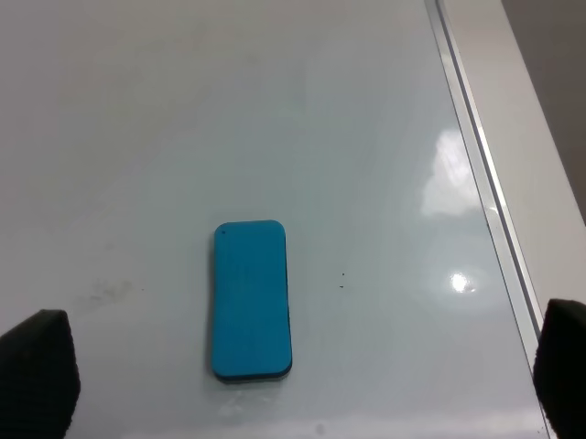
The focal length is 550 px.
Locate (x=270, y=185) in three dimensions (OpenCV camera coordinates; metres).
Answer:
(-0.016, -0.030, 0.439)

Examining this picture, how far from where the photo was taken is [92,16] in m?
0.543

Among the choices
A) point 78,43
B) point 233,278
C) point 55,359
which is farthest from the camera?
point 78,43

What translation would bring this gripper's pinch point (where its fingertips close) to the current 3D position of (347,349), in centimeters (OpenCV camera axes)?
(3.3, 5.5, 25.2)

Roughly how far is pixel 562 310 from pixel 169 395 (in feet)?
0.952

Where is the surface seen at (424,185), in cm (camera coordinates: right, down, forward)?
(10.7, -3.0, 44.1)

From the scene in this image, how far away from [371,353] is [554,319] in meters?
0.265

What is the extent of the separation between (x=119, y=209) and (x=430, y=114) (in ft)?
0.890

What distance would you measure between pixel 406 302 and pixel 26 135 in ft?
1.096

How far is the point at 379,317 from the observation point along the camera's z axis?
384 mm

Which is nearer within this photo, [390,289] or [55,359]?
[55,359]

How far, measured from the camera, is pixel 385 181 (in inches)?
17.41

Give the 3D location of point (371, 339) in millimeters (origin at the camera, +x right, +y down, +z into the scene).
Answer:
(55, 79, 376)

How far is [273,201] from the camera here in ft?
1.414

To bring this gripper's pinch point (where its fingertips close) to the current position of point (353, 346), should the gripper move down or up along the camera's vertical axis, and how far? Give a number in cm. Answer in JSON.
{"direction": "down", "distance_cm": 5.3}

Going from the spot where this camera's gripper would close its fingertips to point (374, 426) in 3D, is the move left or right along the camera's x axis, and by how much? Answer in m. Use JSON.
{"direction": "right", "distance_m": 0.047}

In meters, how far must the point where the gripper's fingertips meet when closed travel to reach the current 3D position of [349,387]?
0.253

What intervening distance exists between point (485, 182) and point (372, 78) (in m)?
0.139

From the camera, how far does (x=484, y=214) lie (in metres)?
0.430

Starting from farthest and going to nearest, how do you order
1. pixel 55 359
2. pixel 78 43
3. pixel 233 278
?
pixel 78 43, pixel 233 278, pixel 55 359

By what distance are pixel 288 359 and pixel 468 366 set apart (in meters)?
0.120

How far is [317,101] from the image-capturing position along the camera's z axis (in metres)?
0.483

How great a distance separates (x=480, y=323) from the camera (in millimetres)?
383

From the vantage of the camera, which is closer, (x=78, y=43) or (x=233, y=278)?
(x=233, y=278)

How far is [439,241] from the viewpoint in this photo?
1.363ft

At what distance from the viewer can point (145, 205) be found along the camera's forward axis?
42.8cm
